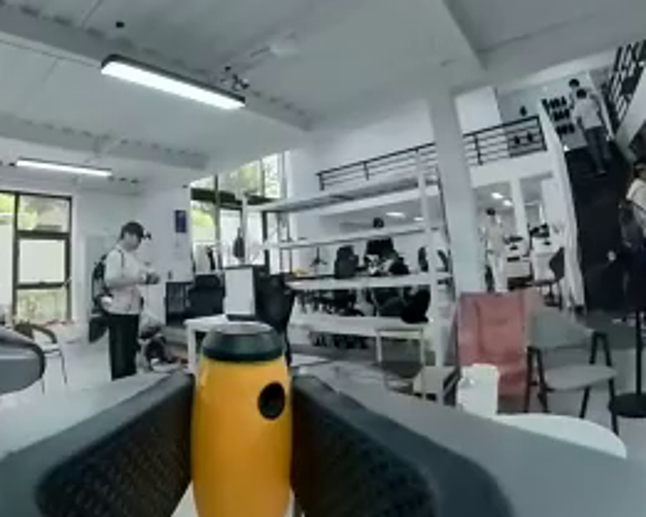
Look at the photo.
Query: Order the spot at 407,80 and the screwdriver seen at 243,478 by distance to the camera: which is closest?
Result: the screwdriver seen at 243,478
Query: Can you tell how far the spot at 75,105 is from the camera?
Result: about 3.03 metres
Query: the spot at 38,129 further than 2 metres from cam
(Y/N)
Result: Y
